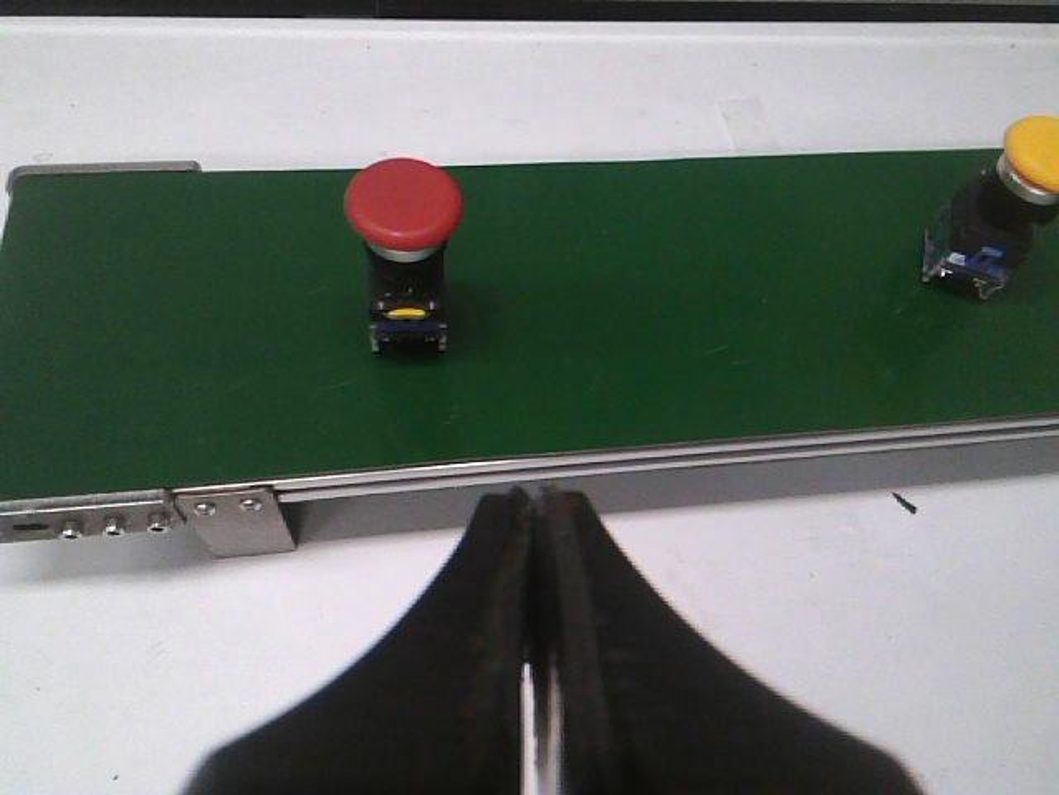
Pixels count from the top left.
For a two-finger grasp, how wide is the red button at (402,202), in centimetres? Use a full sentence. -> To grasp the red button at (402,202), the gripper must open about 3.8 cm.
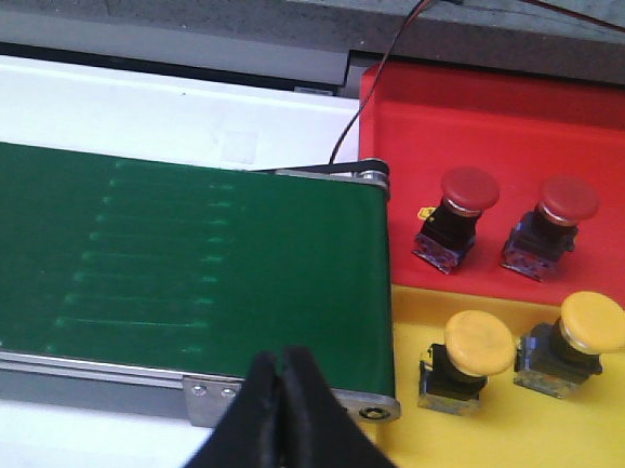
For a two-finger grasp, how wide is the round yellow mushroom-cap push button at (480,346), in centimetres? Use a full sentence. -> To grasp the round yellow mushroom-cap push button at (480,346), the gripper must open about 3.8 cm.
